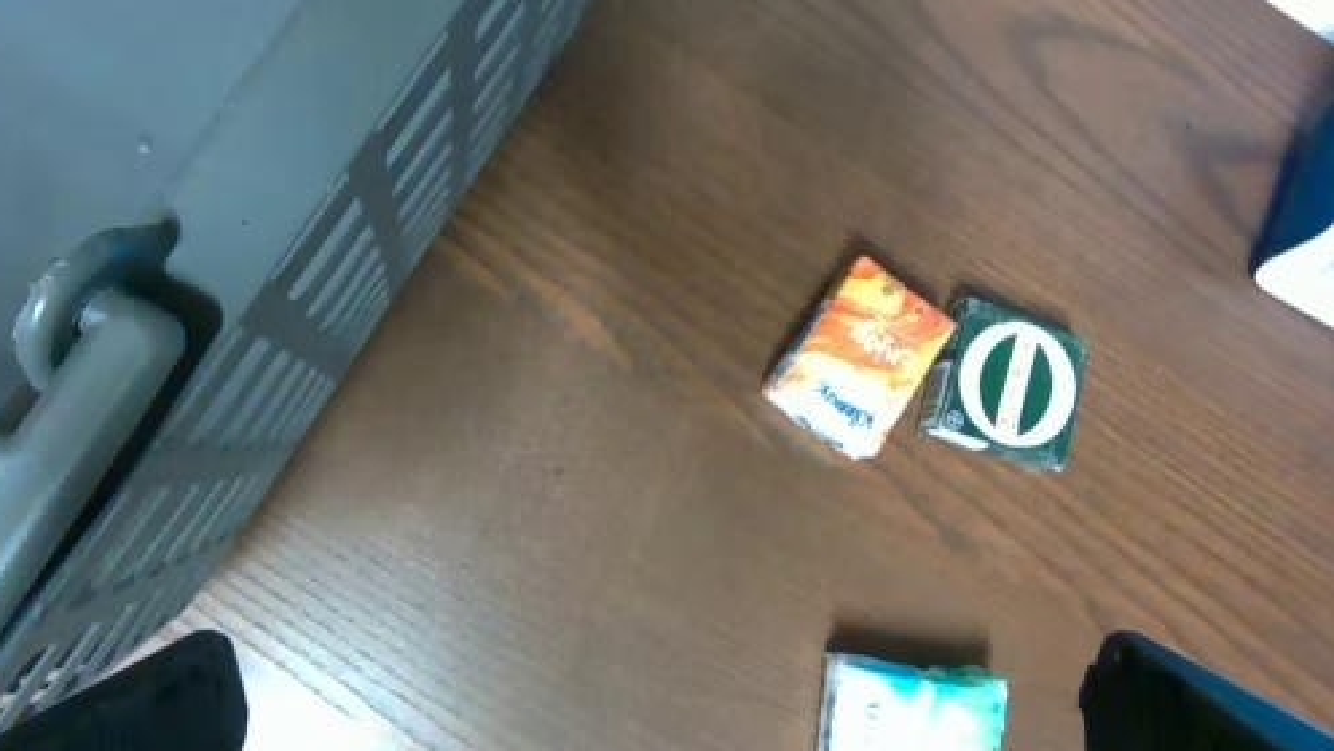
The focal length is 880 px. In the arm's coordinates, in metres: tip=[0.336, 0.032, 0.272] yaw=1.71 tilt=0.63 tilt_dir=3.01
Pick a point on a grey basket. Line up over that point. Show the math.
Grey basket: at (307, 138)
Going straight down, the gripper lands at: (526, 555)
Error right in the picture ~ -0.056 m
Error up in the picture ~ 0.093 m
Picture right, in the arm's axes = (cos(yaw), sin(yaw)) = (cos(1.71), sin(1.71)) = (-0.139, 0.990)
Picture up, in the arm's axes = (-sin(yaw), cos(yaw)) = (-0.990, -0.139)
Move = error right * picture right + error up * picture up = -0.056 * (-0.139, 0.990) + 0.093 * (-0.990, -0.139) = (-0.084, -0.068) m
Goal = tip + move = (0.336, 0.032) + (-0.084, -0.068) = (0.252, -0.036) m
Length of the move = sqrt((-0.084)**2 + (-0.068)**2) = 0.108 m
Lined up before the move (within 0.02 m)? 0.108 >= 0.02, so no
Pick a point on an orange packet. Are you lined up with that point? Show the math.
Orange packet: at (849, 374)
Going straight down, the gripper lands at: (526, 555)
Error right in the picture ~ 0.132 m
Error up in the picture ~ 0.076 m
Picture right, in the arm's axes = (cos(yaw), sin(yaw)) = (cos(1.71), sin(1.71)) = (-0.139, 0.990)
Picture up, in the arm's axes = (-sin(yaw), cos(yaw)) = (-0.990, -0.139)
Move = error right * picture right + error up * picture up = 0.132 * (-0.139, 0.990) + 0.076 * (-0.990, -0.139) = (-0.094, 0.120) m
Goal = tip + move = (0.336, 0.032) + (-0.094, 0.120) = (0.242, 0.152) m
Length of the move = sqrt((-0.094)**2 + 0.120**2) = 0.152 m
Lined up (within 0.02 m)? 0.152 >= 0.02, so no
